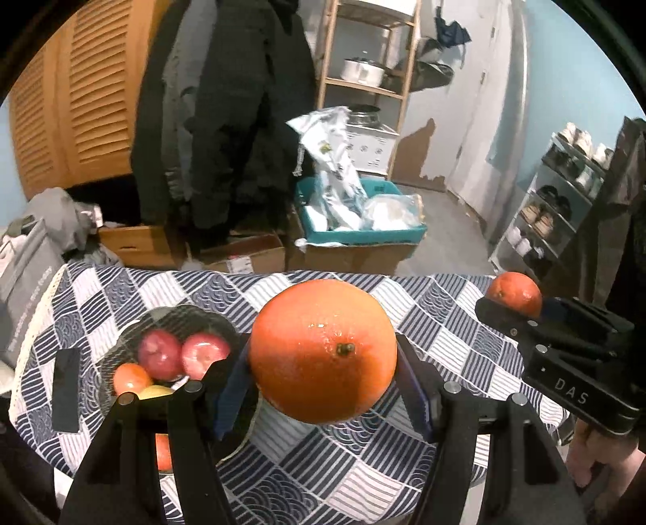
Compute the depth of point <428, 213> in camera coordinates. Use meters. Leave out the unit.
1.536

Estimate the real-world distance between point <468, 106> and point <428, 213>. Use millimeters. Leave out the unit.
958

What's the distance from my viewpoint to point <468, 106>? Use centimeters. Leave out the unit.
130.4

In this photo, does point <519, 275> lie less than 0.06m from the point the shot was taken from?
nope

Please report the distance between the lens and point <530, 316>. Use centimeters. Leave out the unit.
10.8

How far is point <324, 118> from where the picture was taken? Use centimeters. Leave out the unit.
54.5

